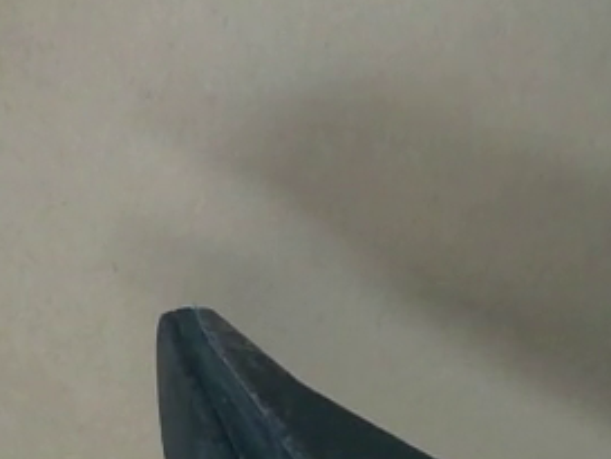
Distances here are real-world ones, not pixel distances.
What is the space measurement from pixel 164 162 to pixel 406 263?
5.0cm

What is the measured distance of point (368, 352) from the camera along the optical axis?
0.625 ft

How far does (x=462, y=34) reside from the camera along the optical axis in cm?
16.5

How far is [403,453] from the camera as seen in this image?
93 mm

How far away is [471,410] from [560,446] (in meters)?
0.015

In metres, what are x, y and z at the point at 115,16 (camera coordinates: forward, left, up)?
(0.187, 0.037, 0.042)

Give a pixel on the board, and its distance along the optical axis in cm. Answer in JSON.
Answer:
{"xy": [459, 1], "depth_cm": 16.4}

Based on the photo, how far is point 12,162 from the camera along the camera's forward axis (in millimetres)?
209

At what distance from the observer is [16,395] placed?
23.3 cm

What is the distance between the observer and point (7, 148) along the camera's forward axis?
20.8cm

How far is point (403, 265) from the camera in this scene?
182 mm

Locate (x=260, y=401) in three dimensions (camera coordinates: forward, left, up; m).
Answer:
(0.102, 0.005, -0.018)

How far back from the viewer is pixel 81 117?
0.650ft

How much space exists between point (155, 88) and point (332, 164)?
1.49 inches

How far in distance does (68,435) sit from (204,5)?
0.111 meters
